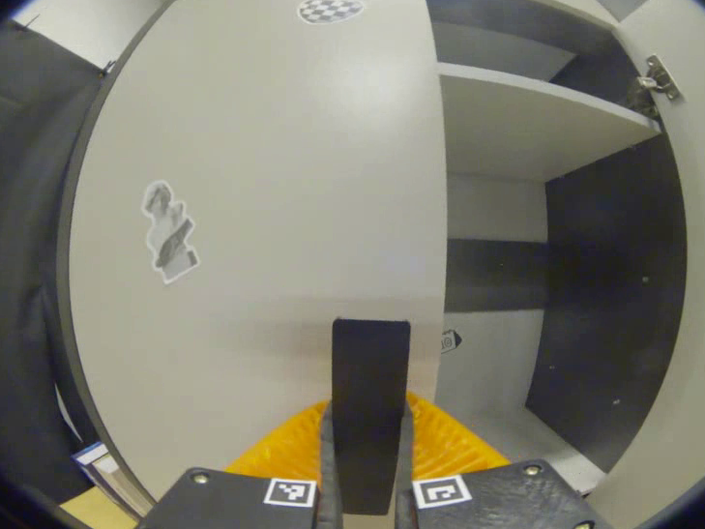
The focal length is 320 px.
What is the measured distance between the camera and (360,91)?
0.148 meters

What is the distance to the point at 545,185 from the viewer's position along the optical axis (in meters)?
0.401

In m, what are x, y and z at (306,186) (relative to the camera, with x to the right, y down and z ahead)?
(-0.024, -0.045, 0.150)

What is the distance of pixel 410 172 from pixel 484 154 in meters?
0.242

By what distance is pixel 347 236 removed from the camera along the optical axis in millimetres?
150

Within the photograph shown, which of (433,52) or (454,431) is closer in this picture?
(454,431)

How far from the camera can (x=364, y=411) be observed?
114 millimetres

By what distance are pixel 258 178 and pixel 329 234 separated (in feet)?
0.168

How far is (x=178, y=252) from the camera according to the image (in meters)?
0.154

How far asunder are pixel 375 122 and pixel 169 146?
12.6cm

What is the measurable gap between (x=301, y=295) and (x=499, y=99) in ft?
0.743

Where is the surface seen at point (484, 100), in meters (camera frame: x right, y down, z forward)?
(0.108, -0.152, 0.202)

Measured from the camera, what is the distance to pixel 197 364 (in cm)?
15.5

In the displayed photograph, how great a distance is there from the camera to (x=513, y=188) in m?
0.414

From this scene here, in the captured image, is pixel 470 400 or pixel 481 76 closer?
pixel 481 76

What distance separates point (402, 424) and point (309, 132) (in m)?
0.163

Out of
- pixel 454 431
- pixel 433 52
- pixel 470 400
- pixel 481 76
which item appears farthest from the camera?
pixel 470 400

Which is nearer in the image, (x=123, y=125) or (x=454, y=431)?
(x=454, y=431)

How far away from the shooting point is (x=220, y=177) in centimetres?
15.2

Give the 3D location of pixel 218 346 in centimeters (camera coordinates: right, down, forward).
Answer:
(-7.4, 5.2, 15.4)

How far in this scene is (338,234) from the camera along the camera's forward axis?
150mm

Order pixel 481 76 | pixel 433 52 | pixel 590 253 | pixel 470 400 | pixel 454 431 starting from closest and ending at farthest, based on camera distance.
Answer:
pixel 454 431, pixel 433 52, pixel 481 76, pixel 590 253, pixel 470 400

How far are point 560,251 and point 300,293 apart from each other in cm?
40.2
